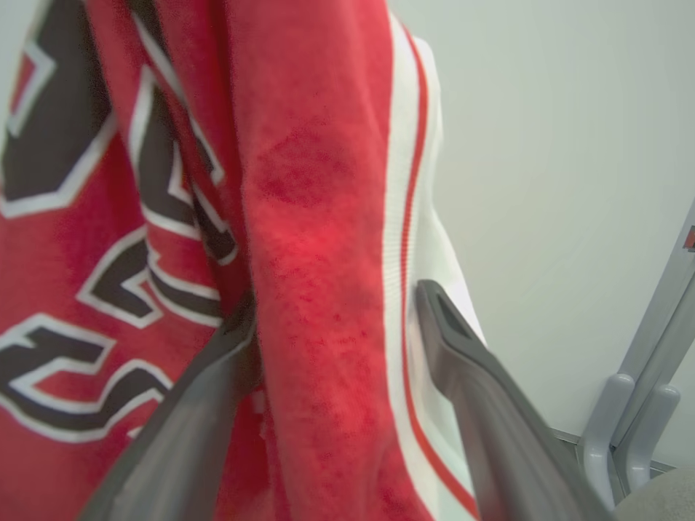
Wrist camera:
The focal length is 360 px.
Question: In this picture, how far from the camera is point (673, 236) in cm? Reply in plain English.
Answer: It's roughly 52.0cm from the lens.

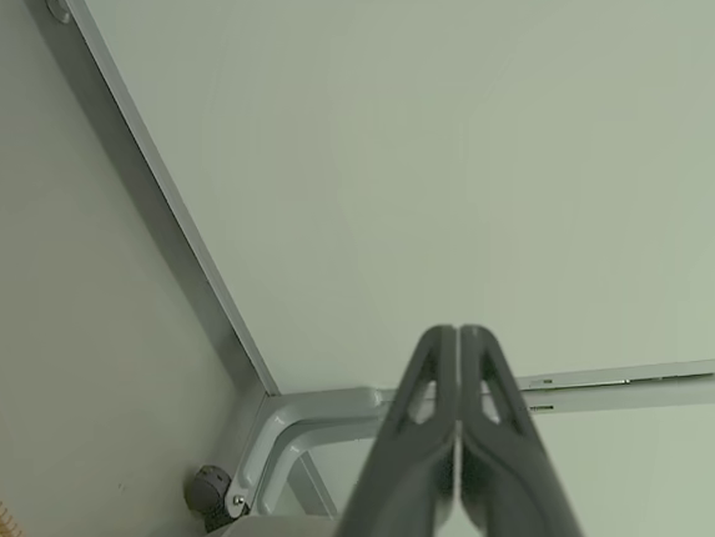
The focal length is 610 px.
Question: In this picture, how far from the camera is point (306, 269) in cm? Reply in plain English.
Answer: It's roughly 81.6cm from the lens.

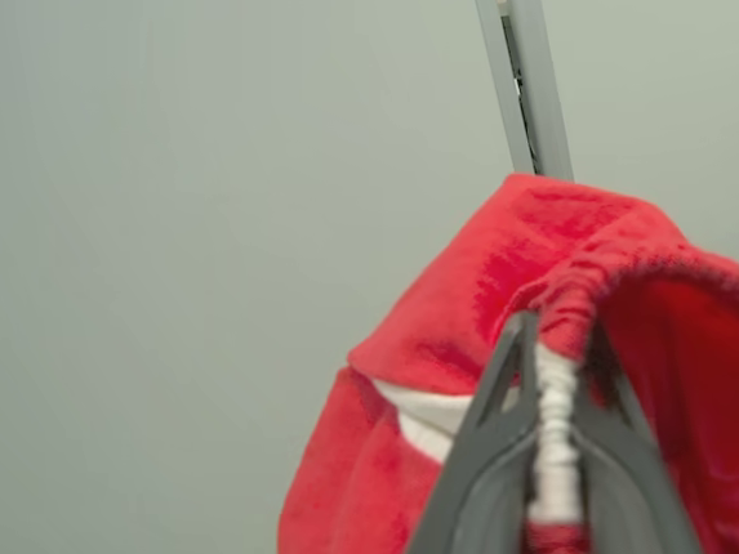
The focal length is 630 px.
Question: In this picture, how far from the camera is point (378, 142) in cm? Reply in plain English.
Answer: It's roughly 65.9cm from the lens.

